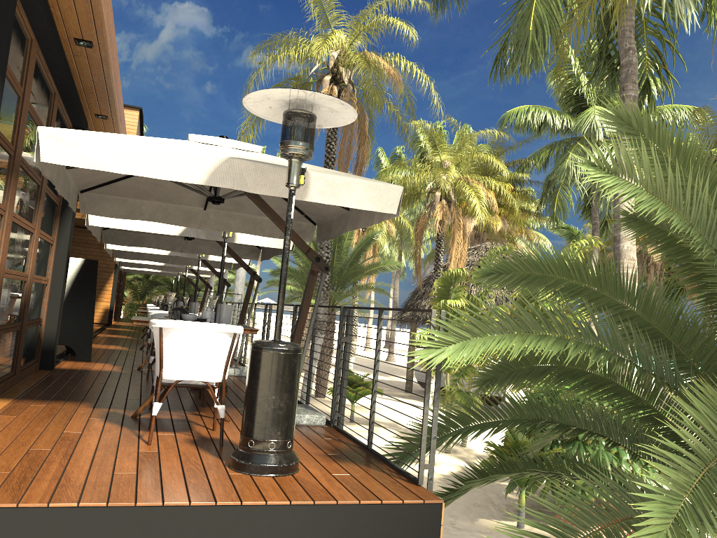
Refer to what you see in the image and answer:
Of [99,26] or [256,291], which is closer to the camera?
[99,26]

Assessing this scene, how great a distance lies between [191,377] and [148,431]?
0.61 meters

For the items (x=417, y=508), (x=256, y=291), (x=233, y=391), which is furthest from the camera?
(x=256, y=291)

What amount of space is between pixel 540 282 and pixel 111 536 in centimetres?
334

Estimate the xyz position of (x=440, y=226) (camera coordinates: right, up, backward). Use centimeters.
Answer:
(283, 105, -2135)

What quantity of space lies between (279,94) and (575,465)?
3.25 meters

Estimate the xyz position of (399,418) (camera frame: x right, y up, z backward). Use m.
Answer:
(1.18, -4.66, -17.93)

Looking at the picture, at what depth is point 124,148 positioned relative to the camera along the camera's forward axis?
12.7 feet

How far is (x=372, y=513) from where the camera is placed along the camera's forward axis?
311 cm

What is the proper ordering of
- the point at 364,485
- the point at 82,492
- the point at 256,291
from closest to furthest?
the point at 82,492 < the point at 364,485 < the point at 256,291

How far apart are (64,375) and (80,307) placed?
2037mm

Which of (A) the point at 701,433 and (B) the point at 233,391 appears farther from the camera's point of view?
(B) the point at 233,391

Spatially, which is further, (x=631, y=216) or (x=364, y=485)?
(x=631, y=216)

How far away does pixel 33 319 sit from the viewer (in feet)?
20.8

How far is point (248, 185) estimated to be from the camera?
13.5 ft

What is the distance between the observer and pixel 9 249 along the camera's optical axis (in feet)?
16.2

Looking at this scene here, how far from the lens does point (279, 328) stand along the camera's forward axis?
11.9 feet

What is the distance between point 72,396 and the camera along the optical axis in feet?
17.9

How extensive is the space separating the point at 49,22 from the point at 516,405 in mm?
4363

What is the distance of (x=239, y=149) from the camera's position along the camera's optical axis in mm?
5064

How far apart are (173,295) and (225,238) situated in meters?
1.74

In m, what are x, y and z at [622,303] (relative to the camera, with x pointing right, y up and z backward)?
(1.88, -0.33, -4.42)

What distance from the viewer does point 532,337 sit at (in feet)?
11.6
